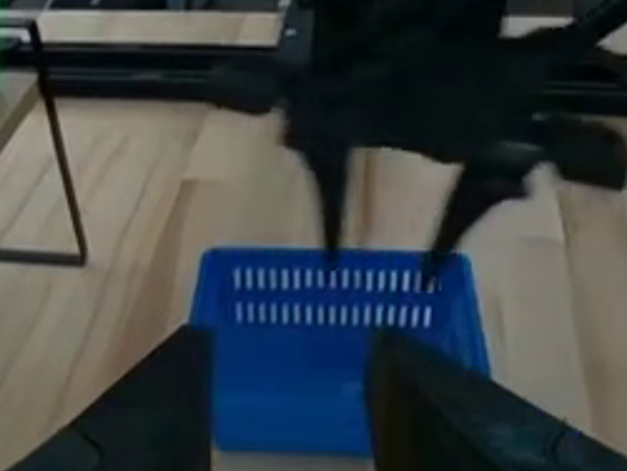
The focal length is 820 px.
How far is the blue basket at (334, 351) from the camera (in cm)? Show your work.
Real size ≈ 10.8 cm
Edge pixels: (337, 455), (343, 255)
Apparent size = sqrt((343 - 337)^2 + (455 - 255)^2) = 200 px
Depth = focal length * real size / apparent size = 820 * 10.8 / 200 = 44.3 cm
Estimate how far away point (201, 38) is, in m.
0.822
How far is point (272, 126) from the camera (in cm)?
68.9
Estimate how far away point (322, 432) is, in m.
0.432
